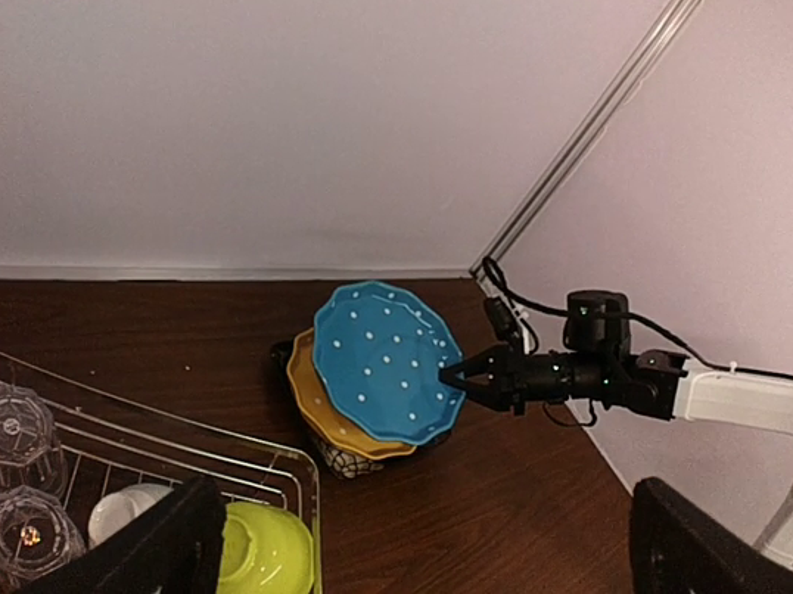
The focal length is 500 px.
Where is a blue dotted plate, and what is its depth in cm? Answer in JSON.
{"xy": [383, 344], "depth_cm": 56.4}
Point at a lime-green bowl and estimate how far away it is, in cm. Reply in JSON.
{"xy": [269, 546], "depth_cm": 31.5}
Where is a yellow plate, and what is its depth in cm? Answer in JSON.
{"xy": [317, 410], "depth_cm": 50.9}
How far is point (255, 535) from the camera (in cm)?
31.7
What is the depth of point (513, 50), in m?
0.659
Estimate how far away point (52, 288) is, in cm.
47.1
